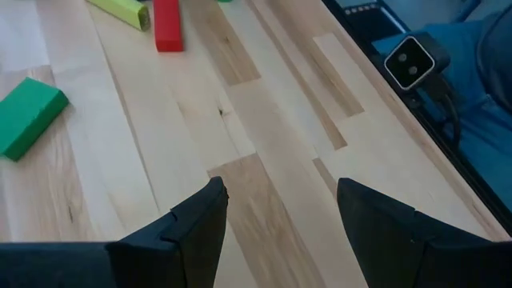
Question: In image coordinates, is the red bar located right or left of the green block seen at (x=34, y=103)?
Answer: right

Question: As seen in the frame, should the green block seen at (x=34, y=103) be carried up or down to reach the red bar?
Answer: up

